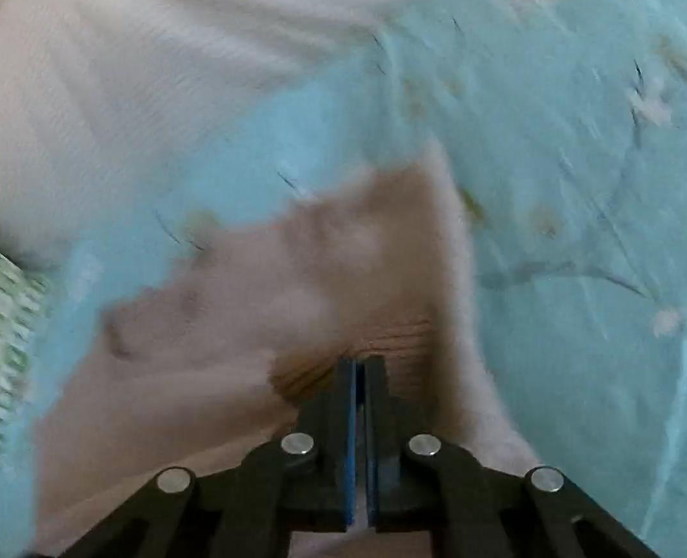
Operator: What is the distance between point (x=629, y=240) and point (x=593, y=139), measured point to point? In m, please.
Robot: Close to 0.053 meters.
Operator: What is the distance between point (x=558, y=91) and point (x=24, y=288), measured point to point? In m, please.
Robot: Close to 0.679 meters.
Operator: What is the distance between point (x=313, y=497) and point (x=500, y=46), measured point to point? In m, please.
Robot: Close to 0.245 meters.
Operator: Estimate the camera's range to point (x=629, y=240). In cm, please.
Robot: Looks like 11.1 centimeters.
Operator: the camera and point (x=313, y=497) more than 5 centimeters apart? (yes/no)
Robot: Yes.
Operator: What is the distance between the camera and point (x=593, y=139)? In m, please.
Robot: Somewhere near 0.137 meters.
